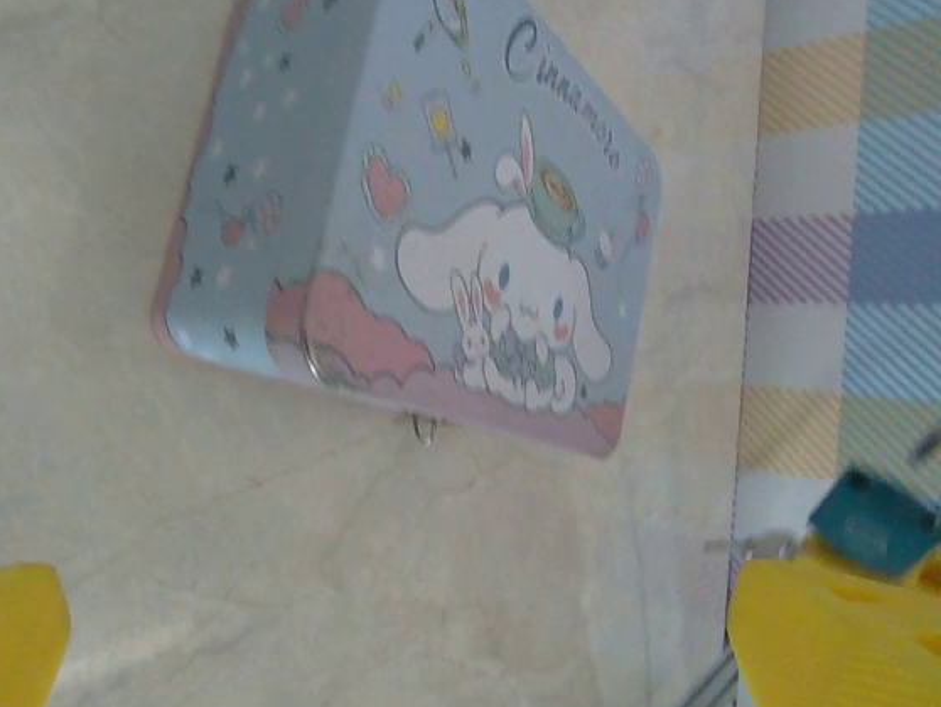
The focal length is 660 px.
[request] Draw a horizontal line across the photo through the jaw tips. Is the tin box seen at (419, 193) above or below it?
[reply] Above.
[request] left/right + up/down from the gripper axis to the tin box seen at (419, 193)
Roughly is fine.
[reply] Right: 0.01 metres, up: 0.03 metres.
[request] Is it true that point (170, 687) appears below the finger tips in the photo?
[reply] Yes.
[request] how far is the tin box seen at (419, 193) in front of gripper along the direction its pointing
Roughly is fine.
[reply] 0.10 metres.
